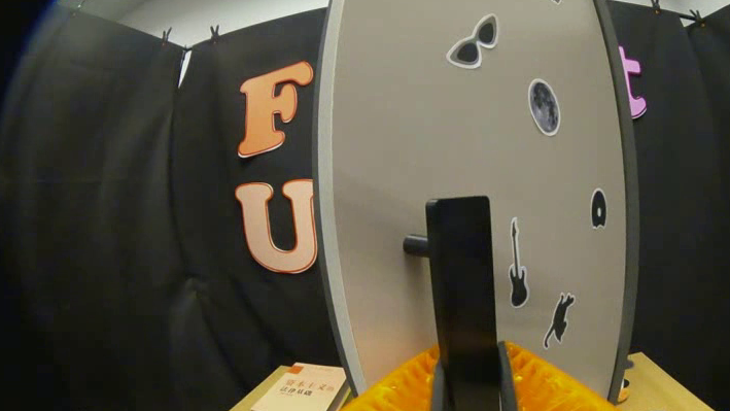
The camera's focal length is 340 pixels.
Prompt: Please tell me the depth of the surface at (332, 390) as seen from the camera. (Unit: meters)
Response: 0.608 m

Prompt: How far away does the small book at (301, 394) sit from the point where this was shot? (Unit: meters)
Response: 0.602 m

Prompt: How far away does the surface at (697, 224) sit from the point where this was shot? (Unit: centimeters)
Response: 62.2 cm

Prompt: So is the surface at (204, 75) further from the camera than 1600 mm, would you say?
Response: No

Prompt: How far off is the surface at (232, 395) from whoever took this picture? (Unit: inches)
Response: 34.7 in

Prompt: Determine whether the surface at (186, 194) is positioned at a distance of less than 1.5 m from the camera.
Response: Yes

